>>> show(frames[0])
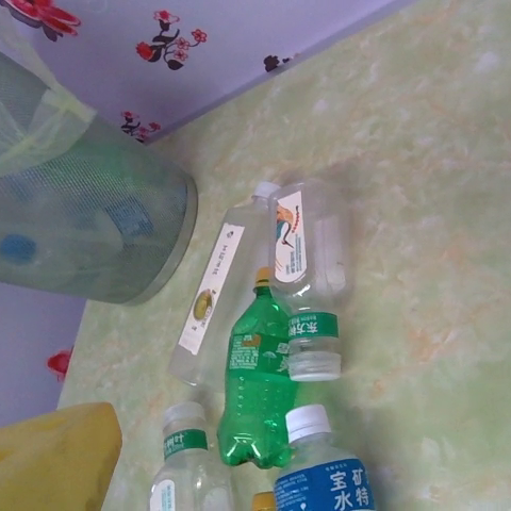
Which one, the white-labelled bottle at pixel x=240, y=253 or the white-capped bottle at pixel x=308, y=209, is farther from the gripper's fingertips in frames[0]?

the white-labelled bottle

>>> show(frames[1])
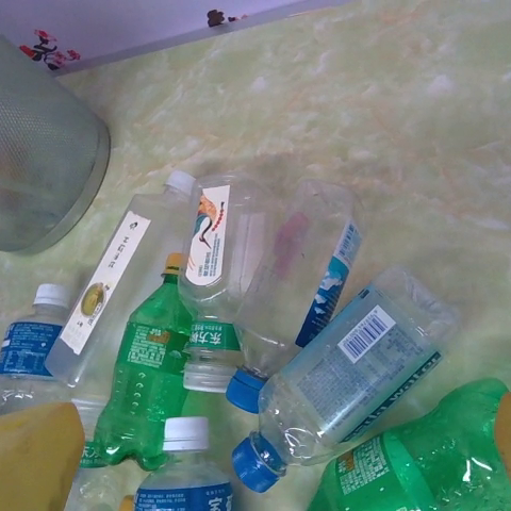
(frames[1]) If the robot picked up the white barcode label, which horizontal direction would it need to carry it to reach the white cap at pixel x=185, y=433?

left

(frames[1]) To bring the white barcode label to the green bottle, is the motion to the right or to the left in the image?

left

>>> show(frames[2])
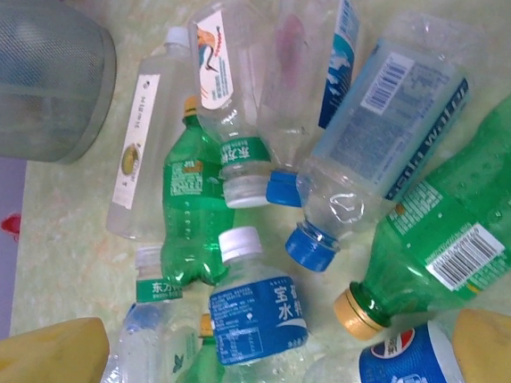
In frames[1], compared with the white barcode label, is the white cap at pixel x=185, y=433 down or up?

down

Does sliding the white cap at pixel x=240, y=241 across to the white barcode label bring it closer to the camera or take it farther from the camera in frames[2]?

closer

